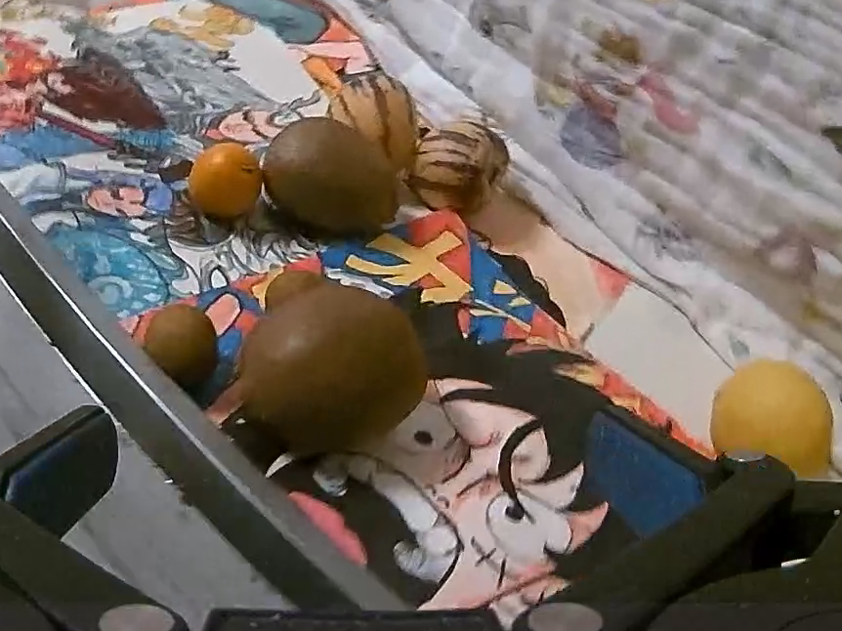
[request] If you trim the photo inward from its right edge, which gets cut off first, the yellow fruit located at (770, 407) or the large brown fruit located at (330, 367)?
[reply] the yellow fruit
[request] If the camera image is displayed rotated a half-turn, which side, left or right, would the large brown fruit located at (330, 367) be on relative to the yellow fruit located at (770, 407)?
[reply] right
